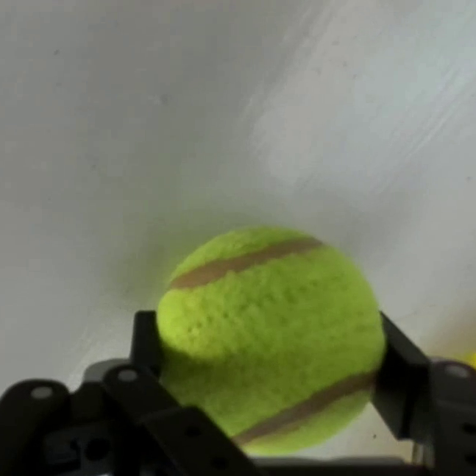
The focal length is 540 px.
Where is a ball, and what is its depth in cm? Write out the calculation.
Location: (268, 339)
Endpoints: (178, 264), (365, 407)
Size in pixels = sqrt((365 - 178)**2 + (407 - 264)**2) = 235 px
Real size ~ 6.2 cm
Distance = focal length * real size / size in pixels = 540 * 6.2 / 235 = 14.2 cm
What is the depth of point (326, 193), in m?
0.17
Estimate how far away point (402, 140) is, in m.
0.17
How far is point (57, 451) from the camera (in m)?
0.11
